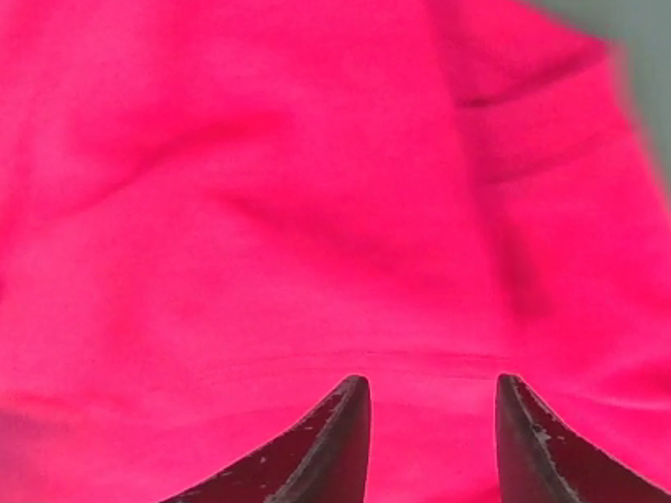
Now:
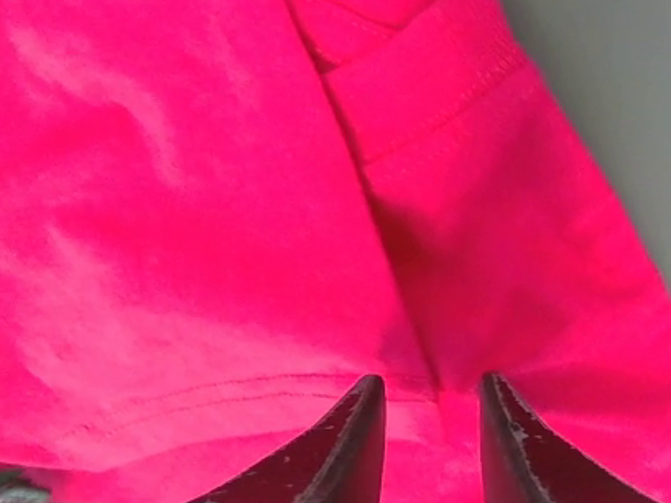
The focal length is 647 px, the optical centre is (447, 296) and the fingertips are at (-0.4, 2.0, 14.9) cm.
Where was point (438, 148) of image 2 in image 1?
[554, 181]
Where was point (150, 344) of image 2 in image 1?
[271, 312]
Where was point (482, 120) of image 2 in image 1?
[592, 166]
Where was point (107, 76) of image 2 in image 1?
[276, 85]
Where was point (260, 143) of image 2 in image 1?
[399, 154]
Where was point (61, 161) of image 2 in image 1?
[221, 150]
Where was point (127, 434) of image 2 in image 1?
[219, 392]
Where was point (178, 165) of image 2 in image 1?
[326, 163]
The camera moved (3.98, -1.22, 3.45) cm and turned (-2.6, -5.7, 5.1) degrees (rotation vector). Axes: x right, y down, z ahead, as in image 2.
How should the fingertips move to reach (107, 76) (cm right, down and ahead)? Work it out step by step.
In image 1: (276, 85)
Lens distortion: small
With the camera's turn undone = (276, 85) rotated by (2.6, 5.7, -5.1) degrees = (322, 70)
Shift in x = 322 − 107 = 215 px
Pixels from centre = 322 − 447 = -125 px
Depth = (focal length × move right − pixels from centre × move ahead) ÷ shift = (647 × 3.98 − (-125) × 3.45) ÷ 215 = (2575.06 − (-431.25)) ÷ 215 = 3006.31 ÷ 215 = 14.0 cm
Right of the camera = (x − centre x) × depth ÷ focal length = (107 − 447) × 14.0 ÷ 647 = -7.4 cm
Down from the camera = (y − centre y) × depth ÷ focal length = (76 − 296) × 14.0 ÷ 647 = -4.8 cm
Offset = (right, down, depth) − fingertips = (-7.4, -4.8, 14.0) − (-0.4, 2.0, 14.9) = (-7.0, -6.8, -0.9) cm
Between the fingers? no
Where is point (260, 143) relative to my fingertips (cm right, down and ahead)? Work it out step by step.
In image 1: (399, 154)
Lens distortion: small
With the camera's turn undone = (399, 154) rotated by (2.6, 5.7, -5.1) degrees = (449, 125)
Shift in x = 449 − 260 = 189 px
Pixels from centre = 449 − 447 = 2 px
Depth = (focal length × move right − pixels from centre × move ahead) ÷ shift = (647 × 3.98 − 2 × 3.45) ÷ 189 = (2575.06 − 6.9) ÷ 189 = 2568.16 ÷ 189 = 13.6 cm
Right of the camera = (x − centre x) × depth ÷ focal length = (260 − 447) × 13.6 ÷ 647 = -3.9 cm
Down from the camera = (y − centre y) × depth ÷ focal length = (143 − 296) × 13.6 ÷ 647 = -3.2 cm
Offset = (right, down, depth) − fingertips = (-3.9, -3.2, 13.6) − (-0.4, 2.0, 14.9) = (-3.5, -5.2, -1.3) cm
Between the fingers? no
